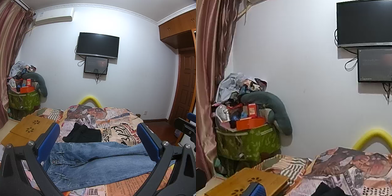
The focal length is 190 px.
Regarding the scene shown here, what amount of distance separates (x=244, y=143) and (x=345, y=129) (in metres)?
0.947

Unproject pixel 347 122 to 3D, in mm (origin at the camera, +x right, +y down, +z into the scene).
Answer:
(481, 216, 1683)

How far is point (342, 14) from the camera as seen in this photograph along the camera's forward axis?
1.555m

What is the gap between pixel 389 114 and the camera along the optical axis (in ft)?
4.872

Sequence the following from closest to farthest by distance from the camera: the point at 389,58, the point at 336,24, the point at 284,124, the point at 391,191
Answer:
1. the point at 391,191
2. the point at 389,58
3. the point at 336,24
4. the point at 284,124

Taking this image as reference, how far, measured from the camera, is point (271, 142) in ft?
6.179

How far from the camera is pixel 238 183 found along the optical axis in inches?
36.71

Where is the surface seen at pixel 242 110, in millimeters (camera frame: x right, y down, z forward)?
(-532, 113, 1915)

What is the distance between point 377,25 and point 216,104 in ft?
5.722

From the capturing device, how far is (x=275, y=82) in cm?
204.8

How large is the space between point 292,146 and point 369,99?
3.101 feet

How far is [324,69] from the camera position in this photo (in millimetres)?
1765

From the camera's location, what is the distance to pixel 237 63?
91.24 inches

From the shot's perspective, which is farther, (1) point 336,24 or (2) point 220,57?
(2) point 220,57

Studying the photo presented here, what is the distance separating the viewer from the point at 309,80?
72.76 inches

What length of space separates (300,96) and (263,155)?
0.667 metres

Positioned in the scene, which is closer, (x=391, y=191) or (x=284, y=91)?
(x=391, y=191)

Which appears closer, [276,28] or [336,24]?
[336,24]

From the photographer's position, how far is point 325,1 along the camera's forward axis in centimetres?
171.5

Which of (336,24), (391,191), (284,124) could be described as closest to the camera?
(391,191)

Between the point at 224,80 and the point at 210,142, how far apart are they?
2.302 feet

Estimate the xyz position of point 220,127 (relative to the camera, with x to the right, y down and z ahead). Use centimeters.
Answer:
(-77.0, 26.3, 186.1)

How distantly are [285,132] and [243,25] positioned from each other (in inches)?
56.34
